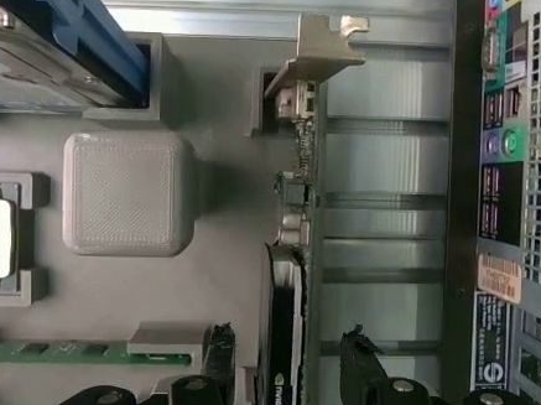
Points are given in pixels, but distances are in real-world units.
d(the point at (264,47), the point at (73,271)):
15.1 cm
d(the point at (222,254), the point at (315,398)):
9.2 cm
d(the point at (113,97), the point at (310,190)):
8.6 cm
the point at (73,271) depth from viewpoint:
24.9 cm
